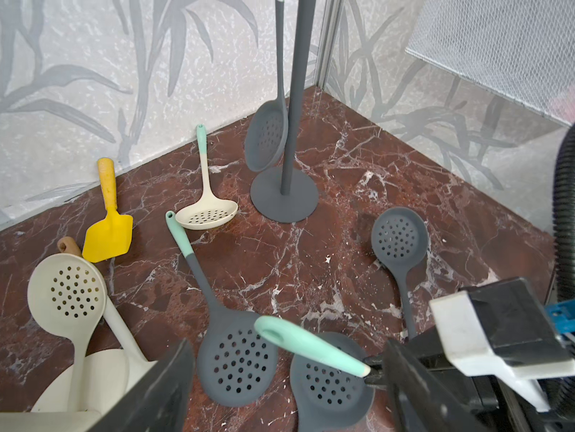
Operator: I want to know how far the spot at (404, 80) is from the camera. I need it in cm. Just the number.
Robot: 62.4
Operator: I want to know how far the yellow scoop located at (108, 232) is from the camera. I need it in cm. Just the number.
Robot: 39.4
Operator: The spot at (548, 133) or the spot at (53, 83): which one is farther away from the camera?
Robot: spot at (548, 133)
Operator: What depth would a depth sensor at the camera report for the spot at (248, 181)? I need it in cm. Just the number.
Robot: 50.8
